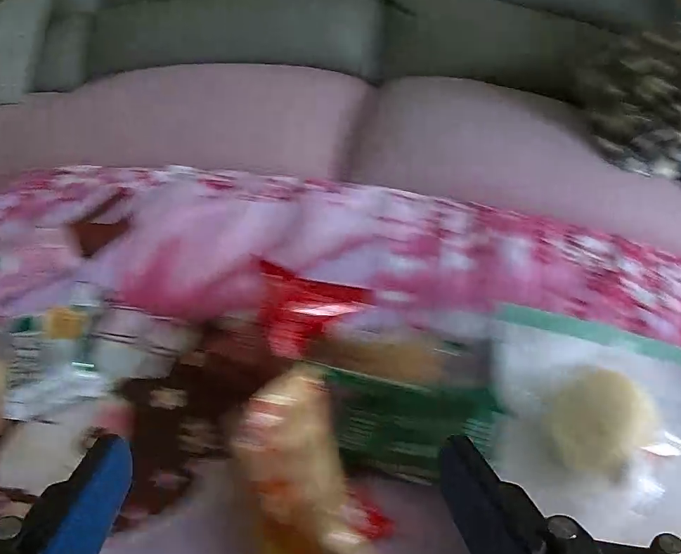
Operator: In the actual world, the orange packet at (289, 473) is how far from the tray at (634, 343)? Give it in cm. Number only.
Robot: 22.9
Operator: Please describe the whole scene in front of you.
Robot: Several colourful packets lie on a pink, white and brown patterned cloth, including a green one and a clear bag with a pale round item inside. Behind them is a sofa with pinkish seats and a grey-green back. The picture is rather blurry, and my two gripper fingers show at the bottom.
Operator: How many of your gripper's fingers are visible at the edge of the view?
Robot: Two fingers
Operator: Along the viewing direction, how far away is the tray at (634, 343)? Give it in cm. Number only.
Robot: 23.0
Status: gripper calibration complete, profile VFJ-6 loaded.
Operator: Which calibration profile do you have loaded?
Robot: The loaded profile is VFJ-6.
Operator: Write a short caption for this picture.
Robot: Assorted packets on a patterned cloth
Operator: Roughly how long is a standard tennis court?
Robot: A standard tennis court is about 23.8 metres long.
